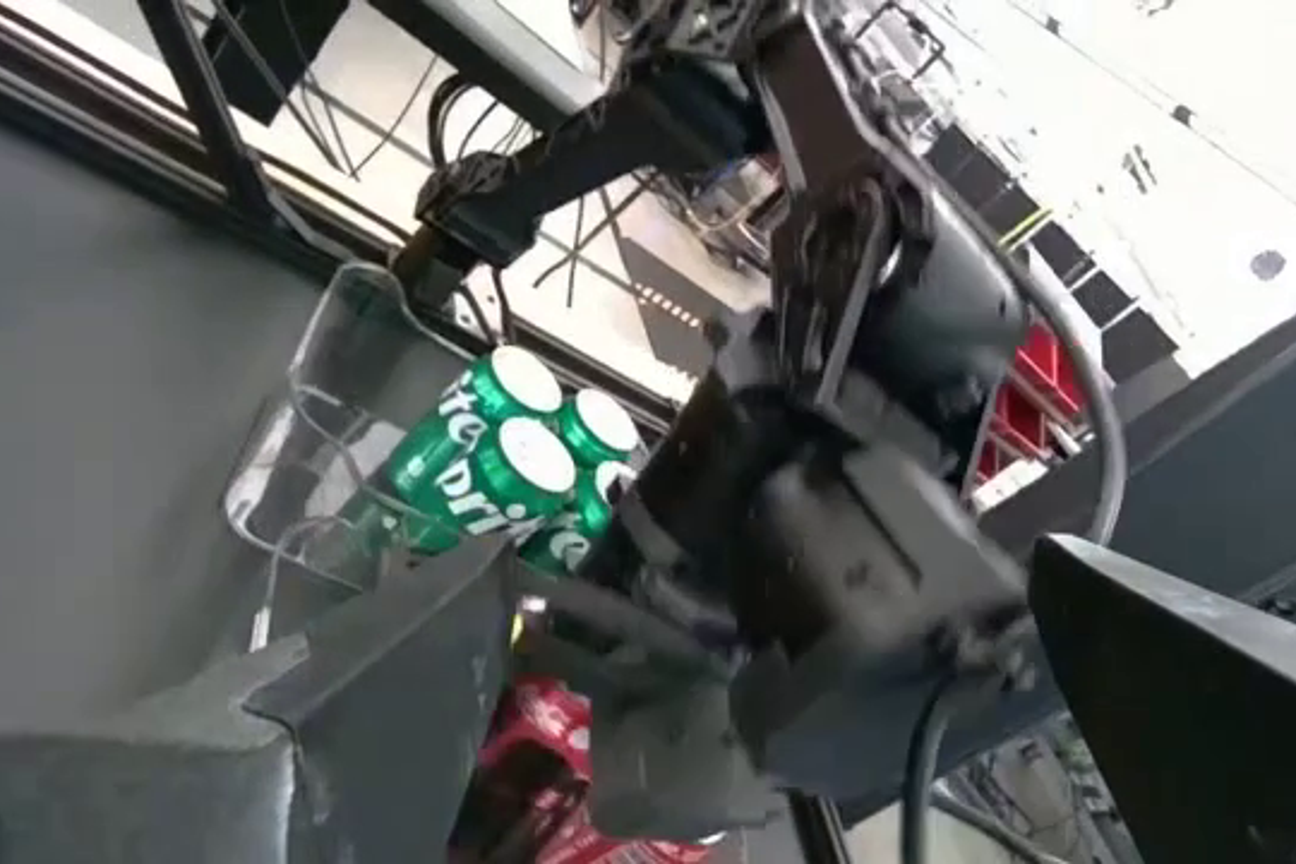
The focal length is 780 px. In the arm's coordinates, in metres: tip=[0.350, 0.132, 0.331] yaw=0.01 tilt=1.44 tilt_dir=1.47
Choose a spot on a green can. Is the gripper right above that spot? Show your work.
Green can: at (596, 428)
Spot straight below the gripper: below the image
Error right in the image ≈ 0.063 m
Error up in the image ≈ 0.371 m
Image right, in the arm's axes = (cos(yaw), sin(yaw)) = (cos(0.01), sin(0.01)) = (1.000, 0.010)
Image up, in the arm's axes = (-sin(yaw), cos(yaw)) = (-0.010, 1.000)
Move = error right × image right + error up × image up = 0.063 × (1.000, 0.010) + 0.371 × (-0.010, 1.000) = (0.059, 0.372) m
New position = tip + move = (0.350, 0.132) + (0.059, 0.372) = (0.409, 0.504) m
Length of the move = √(0.059² + 0.372²) = 0.377 m
Lined up (within 0.02 m)? 0.377 ≥ 0.02, so no
